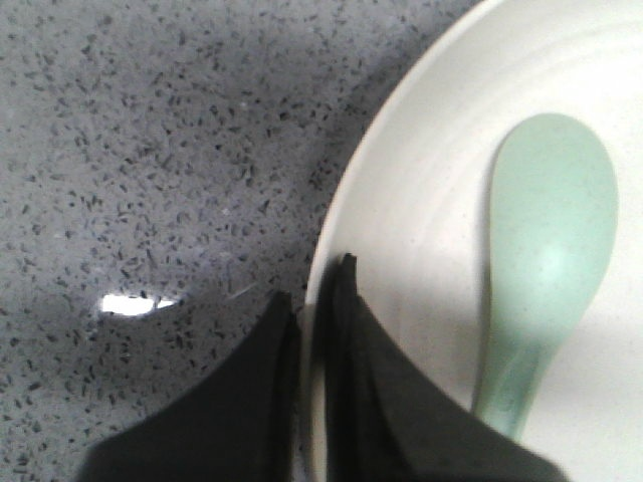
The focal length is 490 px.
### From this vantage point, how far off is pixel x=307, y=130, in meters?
Approximately 0.143m.

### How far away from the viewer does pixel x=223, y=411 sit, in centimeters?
Approximately 7.0cm.

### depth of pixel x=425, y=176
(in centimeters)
Approximately 14.7cm.

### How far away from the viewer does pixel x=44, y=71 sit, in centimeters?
Approximately 13.6cm.

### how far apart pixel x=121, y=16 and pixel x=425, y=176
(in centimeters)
Approximately 9.7cm.

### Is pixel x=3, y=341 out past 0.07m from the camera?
Yep.

